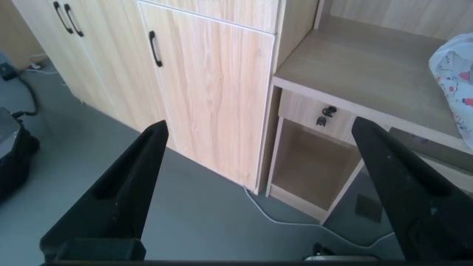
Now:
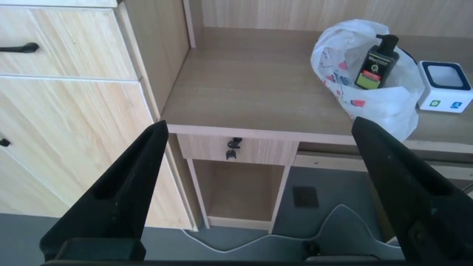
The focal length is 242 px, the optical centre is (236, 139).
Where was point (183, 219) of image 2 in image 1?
[252, 176]
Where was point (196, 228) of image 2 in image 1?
[257, 192]
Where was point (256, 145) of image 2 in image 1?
[347, 119]
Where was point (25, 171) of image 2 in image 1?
[159, 91]
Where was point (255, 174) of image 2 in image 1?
[326, 166]
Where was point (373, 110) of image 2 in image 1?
out of view
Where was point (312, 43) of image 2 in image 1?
[436, 47]
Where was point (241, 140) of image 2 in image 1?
[335, 110]
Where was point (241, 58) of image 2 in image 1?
[356, 47]
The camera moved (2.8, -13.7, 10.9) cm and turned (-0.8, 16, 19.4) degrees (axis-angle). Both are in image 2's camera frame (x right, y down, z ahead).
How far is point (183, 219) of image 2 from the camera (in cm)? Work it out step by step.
Match in image 1: (252, 176)
Lens distortion: small
Corrected for the turn = (252, 176) rotated by (0.8, -16, -19.4) degrees = (196, 177)
Parallax in y = 177 - 219 = -42 px
Pixels from centre = 177 - 139 = 38 px
Depth = (focal length × move down - pixels from centre × move ahead) / parallax = (242 × (-13.7) - 38 × 10.9) / (-42) = (-3315.4 - 414.2) / (-42) = -3729.6 / (-42) = 88.8 cm
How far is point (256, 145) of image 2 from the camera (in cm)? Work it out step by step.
Match in image 1: (347, 119)
Lens distortion: small
Corrected for the turn = (347, 119) rotated by (0.8, -16, -19.4) degrees = (262, 95)
Parallax in y = 95 - 145 = -50 px
Pixels from centre = 95 - 139 = -44 px
Depth = (focal length × move down - pixels from centre × move ahead) / parallax = (242 × (-13.7) - (-44) × 10.9) / (-50) = (-3315.4 - (-479.6)) / (-50) = -2835.8 / (-50) = 56.7 cm
